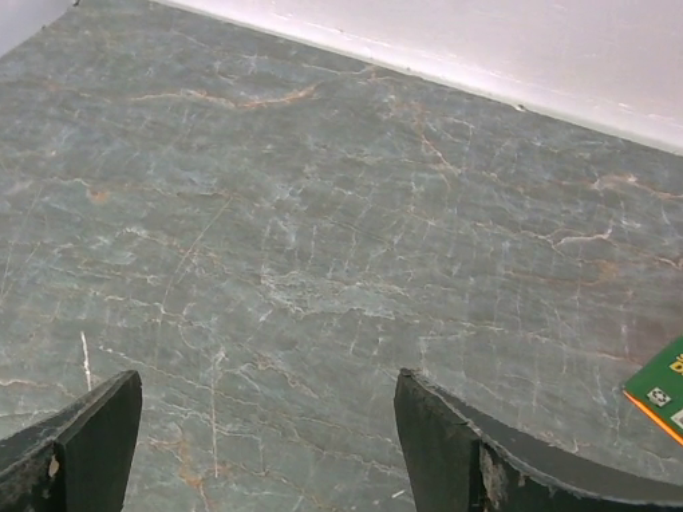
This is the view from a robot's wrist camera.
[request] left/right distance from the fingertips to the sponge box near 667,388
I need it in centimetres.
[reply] right by 21.3
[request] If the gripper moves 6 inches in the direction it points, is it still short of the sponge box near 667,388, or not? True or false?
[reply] false
